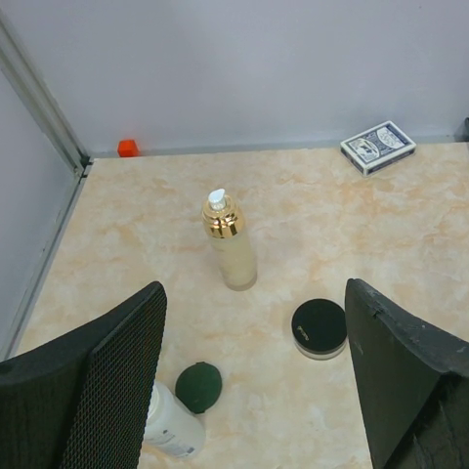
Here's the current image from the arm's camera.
(1) The gold-capped bottle at column 223, row 219 within 0.2 m of the fingers' ends?
Solution: no
(2) What's the left-right separation from the fingertips to the black round compact at column 319, row 319? Roughly is fine.
Solution: Close to 0.07 m to the right.
(3) Which direction, left or right, aligns the end effector with the white bottle at column 174, row 430?
Solution: That's left.
(4) Is the gripper currently to the right of the dark green round disc, so that it must move left?
Solution: yes
(5) How far to go forward till I'm level with the black round compact at column 319, row 319? Roughly is fine.
Solution: It's 0.14 m.
